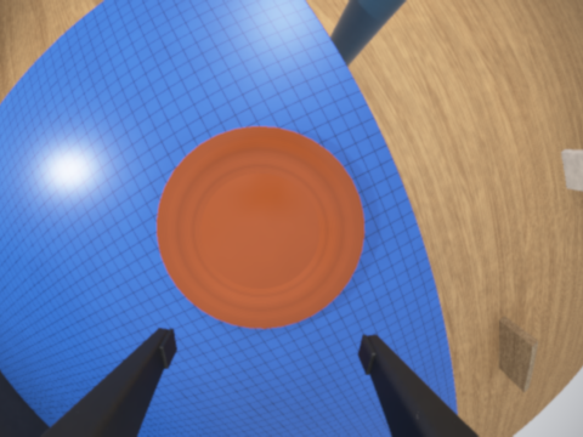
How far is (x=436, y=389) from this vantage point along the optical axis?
1.446 feet

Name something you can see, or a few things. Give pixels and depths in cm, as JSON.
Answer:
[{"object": "plate", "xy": [260, 227], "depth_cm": 33.6}]

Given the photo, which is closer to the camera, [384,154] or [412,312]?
[384,154]

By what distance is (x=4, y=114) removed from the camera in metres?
0.26

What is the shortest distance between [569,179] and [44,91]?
8.370ft

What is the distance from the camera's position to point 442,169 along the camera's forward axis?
3.687 ft

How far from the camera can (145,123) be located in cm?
30.0

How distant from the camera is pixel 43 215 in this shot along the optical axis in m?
0.31

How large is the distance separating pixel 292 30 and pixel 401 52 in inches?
39.70

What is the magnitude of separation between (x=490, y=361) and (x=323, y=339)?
6.605ft

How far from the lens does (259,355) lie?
0.38 m

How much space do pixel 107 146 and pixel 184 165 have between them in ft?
0.42

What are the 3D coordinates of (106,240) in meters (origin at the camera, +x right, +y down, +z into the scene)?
(-0.266, 0.033, 0.325)

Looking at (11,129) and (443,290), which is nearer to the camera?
(11,129)

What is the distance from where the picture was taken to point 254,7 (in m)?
0.28

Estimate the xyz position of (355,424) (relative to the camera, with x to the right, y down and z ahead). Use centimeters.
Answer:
(13.8, 42.8, 43.8)

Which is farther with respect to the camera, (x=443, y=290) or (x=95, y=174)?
(x=443, y=290)

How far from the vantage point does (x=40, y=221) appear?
0.31m
